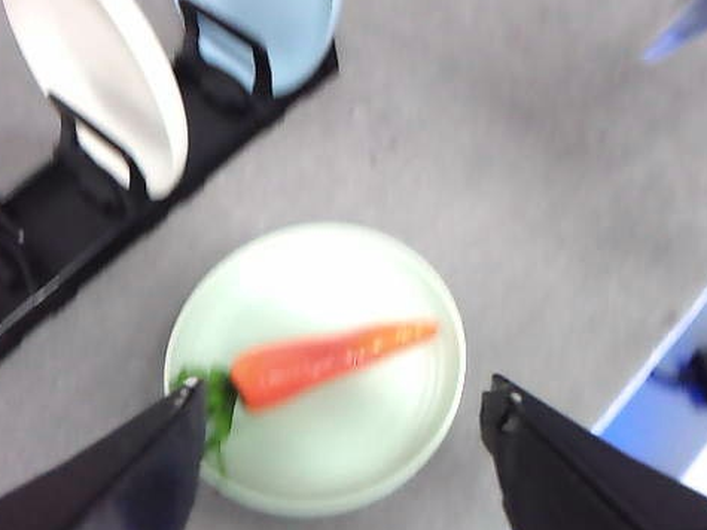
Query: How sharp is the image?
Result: Soft and slightly blurry
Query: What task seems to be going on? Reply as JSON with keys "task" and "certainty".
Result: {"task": "moving a toy carrot onto or off a plate, or handling plates near a rack", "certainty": "low"}
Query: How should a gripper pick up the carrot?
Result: Close the fingers gently across its narrow width, near the middle of the orange body.
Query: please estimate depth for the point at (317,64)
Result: approx. 552 mm
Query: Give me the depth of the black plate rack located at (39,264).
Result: approx. 522 mm
